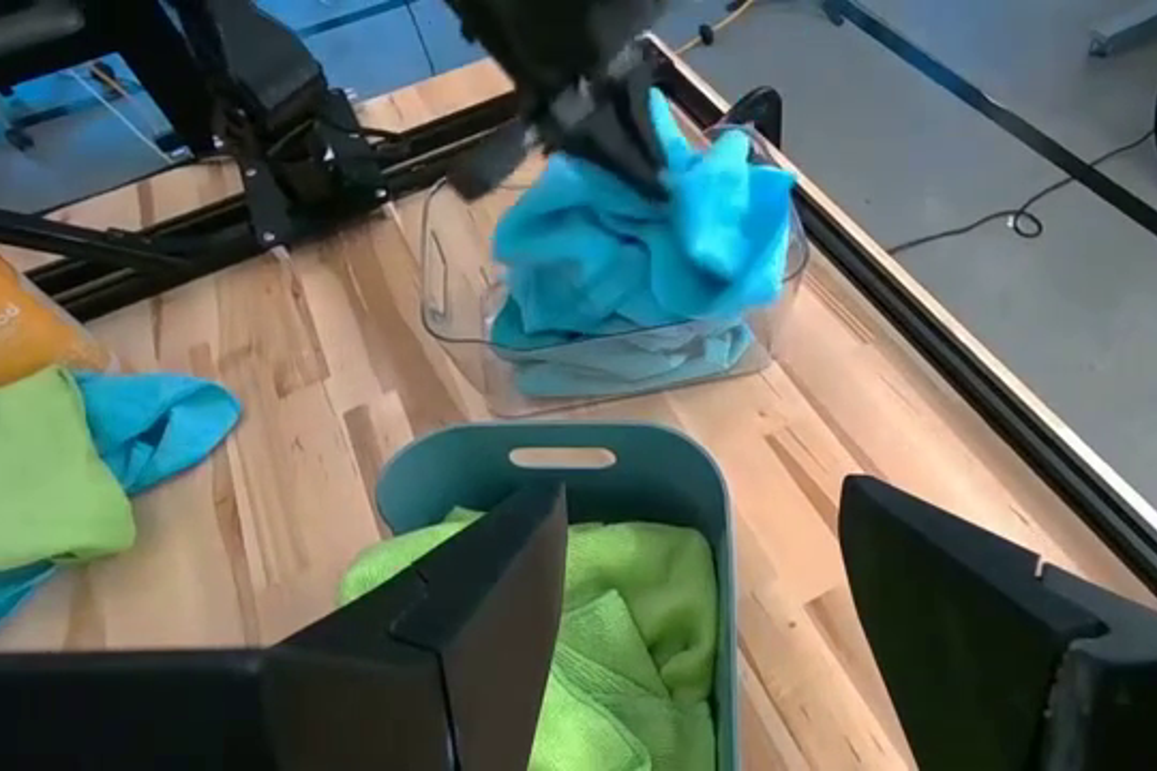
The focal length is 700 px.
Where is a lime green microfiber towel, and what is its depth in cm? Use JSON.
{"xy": [37, 495], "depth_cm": 44.7}
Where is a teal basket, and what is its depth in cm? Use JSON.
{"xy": [660, 485], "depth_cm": 39.4}
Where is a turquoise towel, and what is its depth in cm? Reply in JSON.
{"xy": [155, 418], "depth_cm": 51.4}
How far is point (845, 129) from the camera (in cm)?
200.3
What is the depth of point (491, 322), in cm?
57.6
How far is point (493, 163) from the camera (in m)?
0.358
